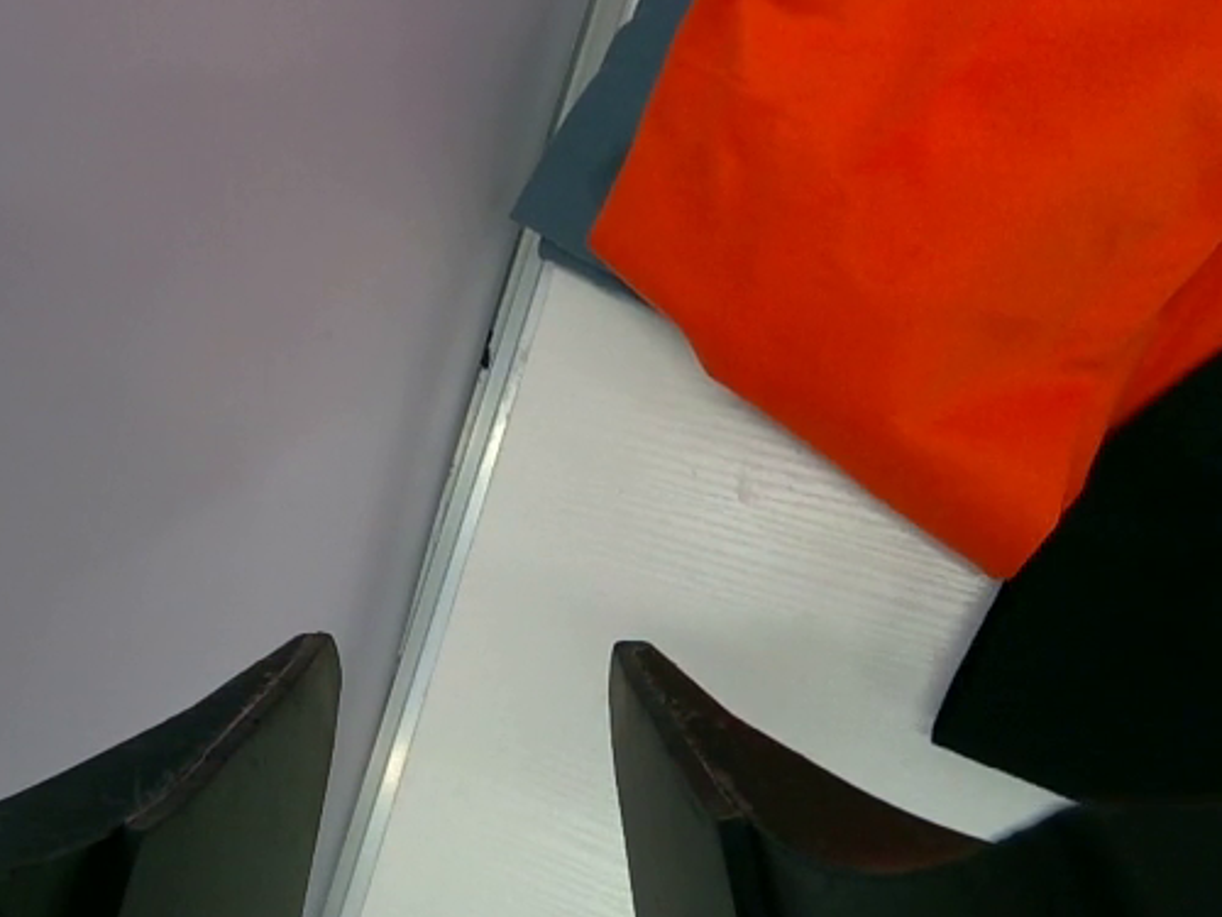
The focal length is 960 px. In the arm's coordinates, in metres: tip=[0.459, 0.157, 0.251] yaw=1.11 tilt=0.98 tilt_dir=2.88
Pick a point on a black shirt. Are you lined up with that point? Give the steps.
Black shirt: at (1179, 583)
Spot straight below the gripper: (669, 633)
Error right in the image ~ 0.169 m
Error up in the image ~ 0.017 m
Image right, in the arm's axes = (cos(yaw), sin(yaw)) = (cos(1.11), sin(1.11)) = (0.445, 0.896)
Image up, in the arm's axes = (-sin(yaw), cos(yaw)) = (-0.896, 0.445)
Move = error right * image right + error up * image up = 0.169 * (0.445, 0.896) + 0.017 * (-0.896, 0.445) = (0.060, 0.159) m
Target = tip + move = (0.459, 0.157) + (0.060, 0.159) = (0.519, 0.316) m
Length of the move = sqrt(0.060**2 + 0.159**2) = 0.170 m
Lined up (within 0.02 m)? 0.170 >= 0.02, so no
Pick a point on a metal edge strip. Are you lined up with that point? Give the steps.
Metal edge strip: at (470, 460)
Spot straight below the gripper: (669, 633)
Error right in the image ~ -0.081 m
Error up in the image ~ 0.071 m
Image right, in the arm's axes = (cos(yaw), sin(yaw)) = (cos(1.11), sin(1.11)) = (0.445, 0.896)
Image up, in the arm's axes = (-sin(yaw), cos(yaw)) = (-0.896, 0.445)
Move = error right * image right + error up * image up = -0.081 * (0.445, 0.896) + 0.071 * (-0.896, 0.445) = (-0.100, -0.041) m
Target = tip + move = (0.459, 0.157) + (-0.100, -0.041) = (0.359, 0.116) m
Length of the move = sqrt((-0.100)**2 + (-0.041)**2) = 0.108 m
Lined up (within 0.02 m)? 0.108 >= 0.02, so no
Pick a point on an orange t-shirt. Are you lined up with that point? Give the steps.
Orange t-shirt: at (910, 216)
Spot straight below the gripper: (669, 633)
Error right in the image ~ 0.081 m
Error up in the image ~ 0.116 m
Image right, in the arm's axes = (cos(yaw), sin(yaw)) = (cos(1.11), sin(1.11)) = (0.445, 0.896)
Image up, in the arm's axes = (-sin(yaw), cos(yaw)) = (-0.896, 0.445)
Move = error right * image right + error up * image up = 0.081 * (0.445, 0.896) + 0.116 * (-0.896, 0.445) = (-0.068, 0.124) m
Target = tip + move = (0.459, 0.157) + (-0.068, 0.124) = (0.391, 0.281) m
Length of the move = sqrt((-0.068)**2 + 0.124**2) = 0.141 m
Lined up (within 0.02 m)? 0.141 >= 0.02, so no
